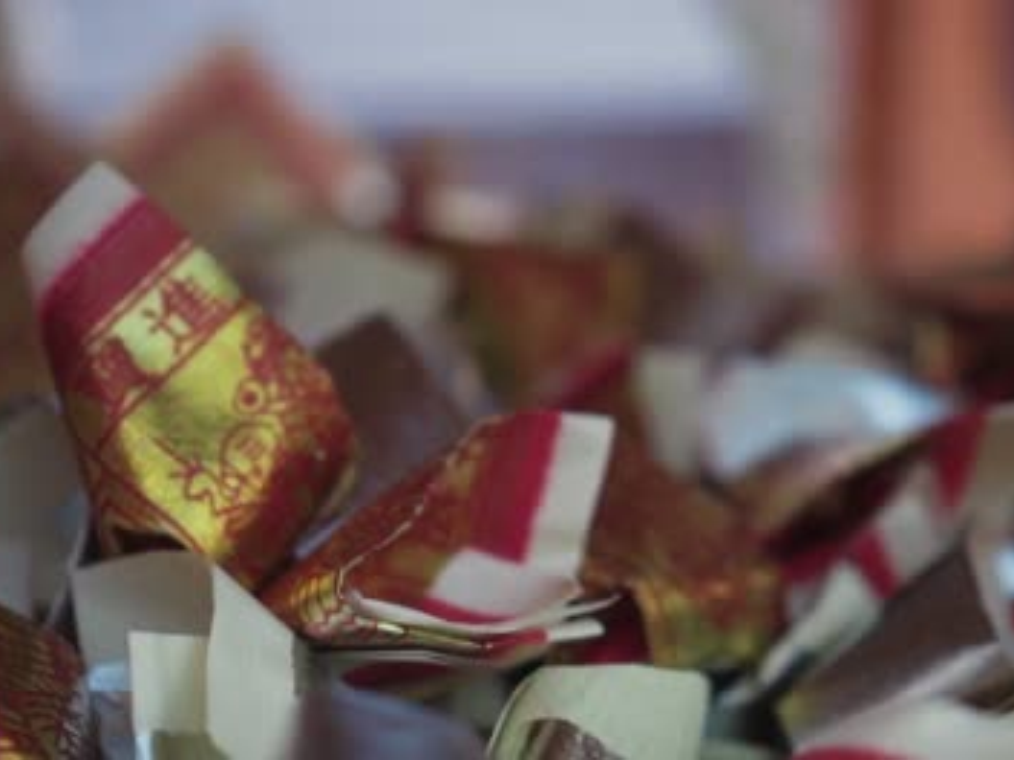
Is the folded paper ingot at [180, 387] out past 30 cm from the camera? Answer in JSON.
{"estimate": true}
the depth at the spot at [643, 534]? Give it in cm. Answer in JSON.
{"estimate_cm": 51.2}
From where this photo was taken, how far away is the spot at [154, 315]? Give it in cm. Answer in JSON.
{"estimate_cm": 47.3}
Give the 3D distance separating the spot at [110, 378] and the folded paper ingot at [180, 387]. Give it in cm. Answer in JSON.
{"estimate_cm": 1.3}
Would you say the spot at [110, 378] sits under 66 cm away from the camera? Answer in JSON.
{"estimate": true}
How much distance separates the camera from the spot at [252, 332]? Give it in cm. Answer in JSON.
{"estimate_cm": 48.2}
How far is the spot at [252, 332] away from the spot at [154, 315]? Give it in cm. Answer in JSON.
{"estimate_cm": 1.9}
